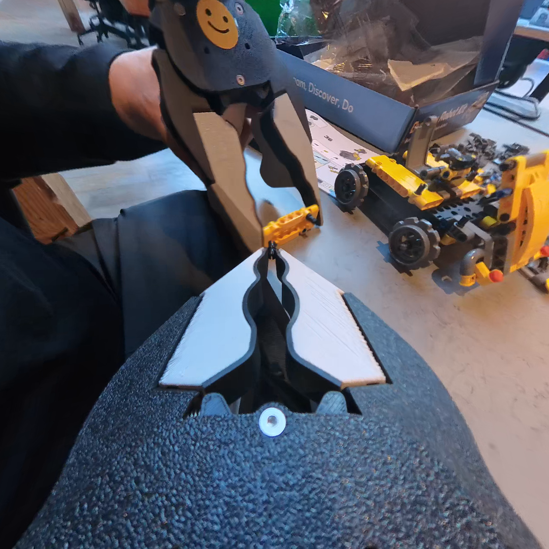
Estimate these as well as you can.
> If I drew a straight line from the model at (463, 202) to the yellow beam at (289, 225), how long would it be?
15.7 cm.
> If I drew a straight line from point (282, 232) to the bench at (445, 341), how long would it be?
13.7 cm.
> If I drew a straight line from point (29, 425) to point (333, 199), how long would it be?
26.9 cm.
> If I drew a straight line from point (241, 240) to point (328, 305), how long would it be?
9.7 cm.
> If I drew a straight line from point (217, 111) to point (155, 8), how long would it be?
5.3 cm.
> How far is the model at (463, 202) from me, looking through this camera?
20.1 cm.
